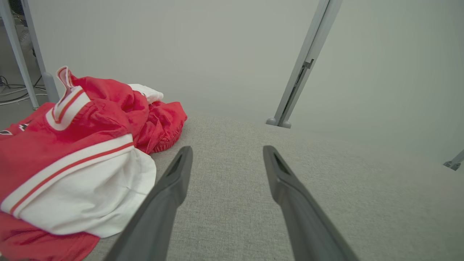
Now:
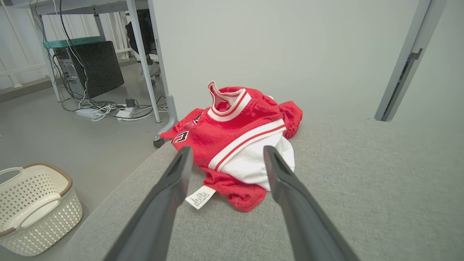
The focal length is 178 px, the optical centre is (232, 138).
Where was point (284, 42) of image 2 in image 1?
[192, 30]
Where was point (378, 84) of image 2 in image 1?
[278, 87]
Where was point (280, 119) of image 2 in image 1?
[127, 135]
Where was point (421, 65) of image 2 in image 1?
[312, 74]
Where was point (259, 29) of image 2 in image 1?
[163, 8]
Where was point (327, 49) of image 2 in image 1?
[235, 46]
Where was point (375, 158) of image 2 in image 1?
[250, 173]
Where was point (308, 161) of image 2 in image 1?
hidden
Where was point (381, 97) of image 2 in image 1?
[281, 100]
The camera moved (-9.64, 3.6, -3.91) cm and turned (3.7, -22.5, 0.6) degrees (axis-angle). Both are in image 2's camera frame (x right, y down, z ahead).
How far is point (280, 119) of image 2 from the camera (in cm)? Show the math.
Match in image 1: (127, 135)
Lens distortion: small
Corrected for the turn = (127, 135) rotated by (-3.7, 22.5, -0.6) degrees = (207, 147)
Disparity in x = 207 - 280 = -73 px
Pixels from centre = 207 - 232 = -25 px
Depth = (focal length * move right - pixels from centre * move ahead) / disparity = (178 * (-9.64) - (-25) * (-3.91)) / (-73) = (-1715.92 - 97.75) / (-73) = -1813.67 / (-73) = 24.8 cm
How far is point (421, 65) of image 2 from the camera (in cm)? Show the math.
Match in image 1: (312, 74)
Lens distortion: too large to triangulate
Depth ~ 57.2 cm
